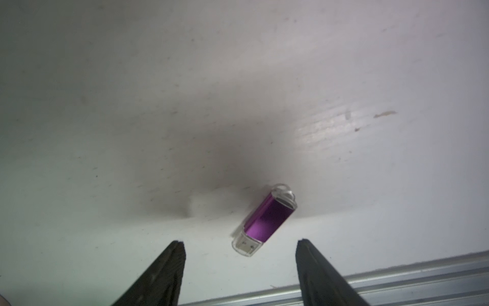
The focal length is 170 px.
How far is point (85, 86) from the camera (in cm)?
8.0
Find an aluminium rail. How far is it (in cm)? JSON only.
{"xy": [397, 272], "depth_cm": 13.1}
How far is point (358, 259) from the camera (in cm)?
12.6
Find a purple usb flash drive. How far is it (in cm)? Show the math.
Position in the image: (264, 220)
Opposite edges: (253, 211), (275, 230)
Span in pixels = sqrt((275 - 253)**2 + (230 - 211)**2) = 29 px
Actual span ~ 1.8 cm
Distance from the camera = focal length * actual span / span in pixels = 170 * 1.8 / 29 = 10.6 cm
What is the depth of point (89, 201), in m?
0.107
